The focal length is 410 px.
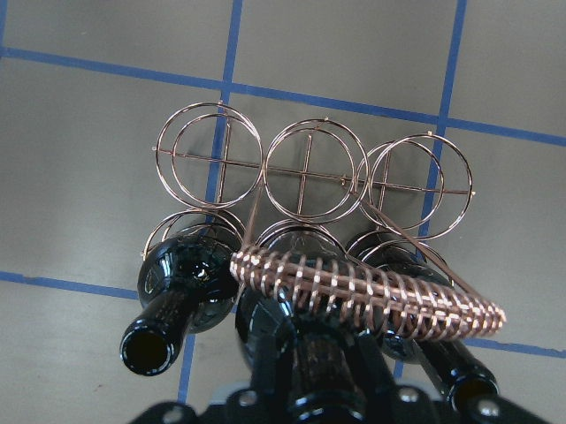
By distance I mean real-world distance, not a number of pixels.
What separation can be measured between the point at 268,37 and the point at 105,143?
0.207 m

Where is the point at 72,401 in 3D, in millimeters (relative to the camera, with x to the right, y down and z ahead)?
(-243, 217, 459)

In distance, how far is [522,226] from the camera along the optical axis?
458 millimetres

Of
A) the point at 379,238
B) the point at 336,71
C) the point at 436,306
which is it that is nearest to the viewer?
the point at 436,306

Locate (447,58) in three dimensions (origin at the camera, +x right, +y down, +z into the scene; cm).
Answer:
(17.2, -16.3, 44.0)

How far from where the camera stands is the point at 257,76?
43.6 cm

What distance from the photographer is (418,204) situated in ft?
1.480

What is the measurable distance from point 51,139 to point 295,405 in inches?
16.92

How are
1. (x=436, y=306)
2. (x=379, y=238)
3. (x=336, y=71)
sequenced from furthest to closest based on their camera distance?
(x=336, y=71), (x=379, y=238), (x=436, y=306)

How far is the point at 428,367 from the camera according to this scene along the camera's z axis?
0.770 feet

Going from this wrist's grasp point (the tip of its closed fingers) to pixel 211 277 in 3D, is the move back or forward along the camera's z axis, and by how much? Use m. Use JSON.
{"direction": "forward", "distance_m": 0.113}

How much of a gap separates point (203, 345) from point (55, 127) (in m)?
0.286

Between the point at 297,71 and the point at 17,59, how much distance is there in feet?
0.969

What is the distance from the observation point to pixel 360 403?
11.2 cm

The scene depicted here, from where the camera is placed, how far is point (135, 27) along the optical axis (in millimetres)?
428

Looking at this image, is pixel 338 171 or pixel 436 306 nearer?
pixel 436 306

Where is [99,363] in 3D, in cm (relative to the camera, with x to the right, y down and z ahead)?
(-21.2, 17.3, 45.7)

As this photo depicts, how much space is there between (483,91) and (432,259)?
216 mm

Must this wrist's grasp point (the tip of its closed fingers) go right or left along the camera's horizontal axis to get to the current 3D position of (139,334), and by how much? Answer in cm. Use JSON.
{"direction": "left", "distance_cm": 8.2}

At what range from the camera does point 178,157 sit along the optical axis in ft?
1.445

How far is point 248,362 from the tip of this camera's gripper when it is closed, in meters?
0.048

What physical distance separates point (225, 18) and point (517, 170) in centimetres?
35.8

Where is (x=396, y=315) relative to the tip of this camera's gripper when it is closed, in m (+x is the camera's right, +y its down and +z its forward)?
(0.023, -0.027, -0.034)

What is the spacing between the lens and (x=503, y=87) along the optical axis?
1.459 ft

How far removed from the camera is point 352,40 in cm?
43.5

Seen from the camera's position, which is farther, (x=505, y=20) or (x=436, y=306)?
(x=505, y=20)

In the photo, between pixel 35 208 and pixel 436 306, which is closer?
pixel 436 306
